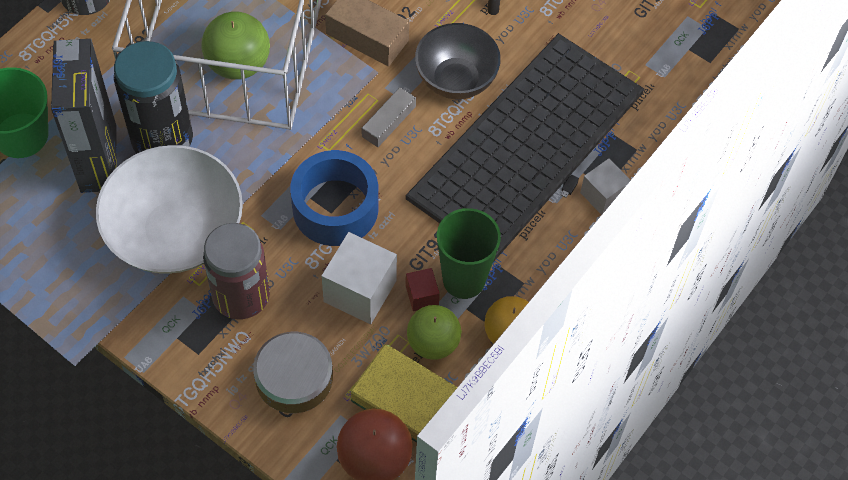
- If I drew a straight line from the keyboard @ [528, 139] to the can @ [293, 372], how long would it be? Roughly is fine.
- 0.4 m
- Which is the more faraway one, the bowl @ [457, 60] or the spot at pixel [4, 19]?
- the spot at pixel [4, 19]
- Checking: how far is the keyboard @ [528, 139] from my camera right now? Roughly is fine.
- 1.8 m
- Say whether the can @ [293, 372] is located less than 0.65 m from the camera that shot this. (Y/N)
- N
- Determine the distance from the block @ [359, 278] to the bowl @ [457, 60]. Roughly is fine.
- 0.4 m
